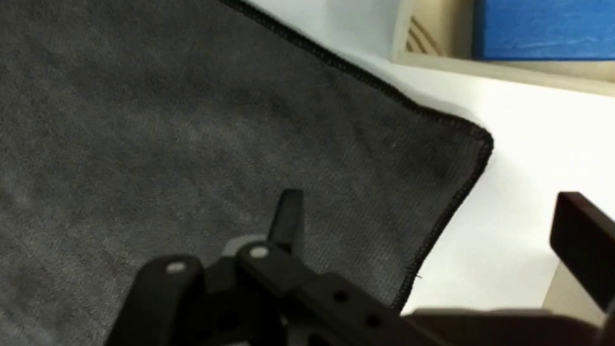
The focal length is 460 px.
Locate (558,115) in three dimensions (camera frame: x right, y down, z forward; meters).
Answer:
(0.122, -0.028, 0.217)

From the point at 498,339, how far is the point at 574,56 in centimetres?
13.6

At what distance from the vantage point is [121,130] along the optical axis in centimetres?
25.6

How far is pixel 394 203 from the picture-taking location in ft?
0.781

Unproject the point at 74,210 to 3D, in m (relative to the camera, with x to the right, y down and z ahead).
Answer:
(-0.131, 0.021, 0.273)

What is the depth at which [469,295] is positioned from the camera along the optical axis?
0.248m

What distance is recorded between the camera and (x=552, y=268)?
23.5 cm

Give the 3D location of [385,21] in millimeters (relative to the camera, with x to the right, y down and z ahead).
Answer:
(38, -74, 221)

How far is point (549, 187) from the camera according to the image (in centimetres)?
22.6

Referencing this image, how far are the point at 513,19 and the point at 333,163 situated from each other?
10.8cm

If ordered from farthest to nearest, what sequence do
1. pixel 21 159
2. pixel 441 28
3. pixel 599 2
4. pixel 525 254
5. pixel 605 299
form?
pixel 21 159
pixel 525 254
pixel 441 28
pixel 599 2
pixel 605 299

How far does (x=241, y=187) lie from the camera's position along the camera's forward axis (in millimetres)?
252

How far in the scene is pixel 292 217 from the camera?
13.7cm

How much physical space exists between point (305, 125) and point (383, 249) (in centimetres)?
7.7

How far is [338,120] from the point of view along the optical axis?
0.234 meters

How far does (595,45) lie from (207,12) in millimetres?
176

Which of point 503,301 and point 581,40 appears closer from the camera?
point 581,40

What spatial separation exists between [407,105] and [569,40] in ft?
0.251

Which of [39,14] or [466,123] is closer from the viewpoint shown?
[466,123]

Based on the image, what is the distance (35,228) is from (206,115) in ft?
0.412

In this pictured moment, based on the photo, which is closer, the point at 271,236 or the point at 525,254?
the point at 271,236

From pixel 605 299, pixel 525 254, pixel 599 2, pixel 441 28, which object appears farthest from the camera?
pixel 525 254

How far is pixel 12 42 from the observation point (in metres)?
0.256
